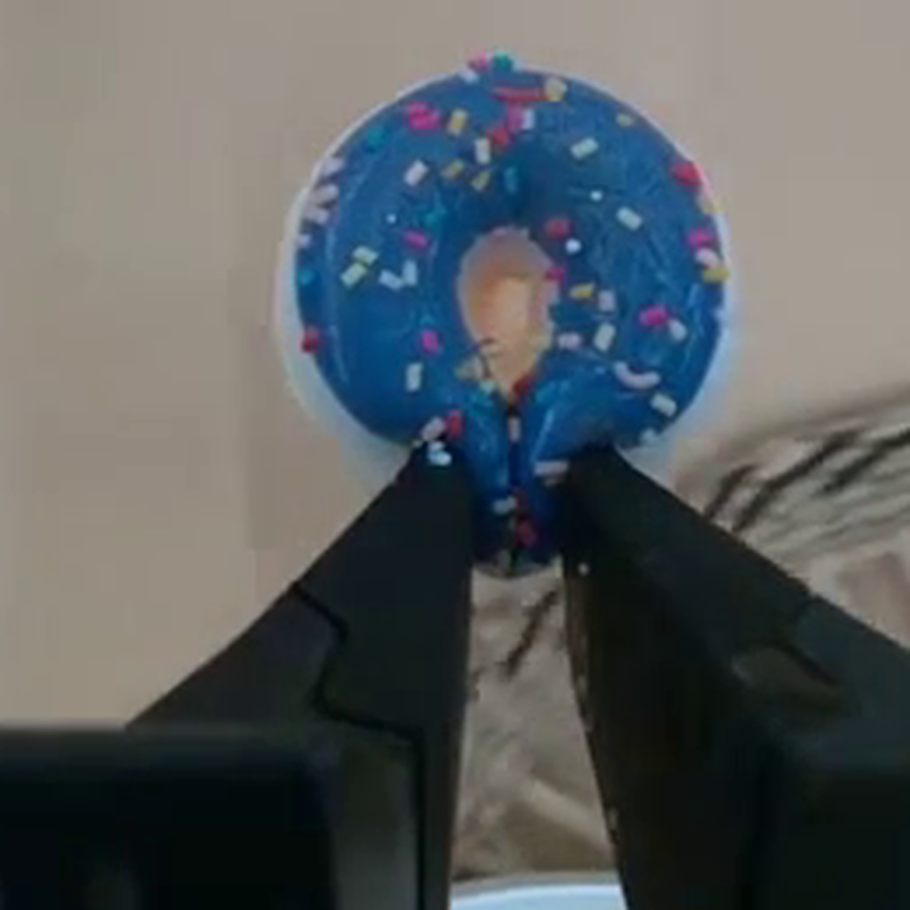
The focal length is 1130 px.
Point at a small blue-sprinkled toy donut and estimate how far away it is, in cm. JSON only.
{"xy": [509, 148], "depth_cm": 10.7}
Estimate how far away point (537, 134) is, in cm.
10.7
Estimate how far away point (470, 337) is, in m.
0.105
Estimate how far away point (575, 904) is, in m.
0.200
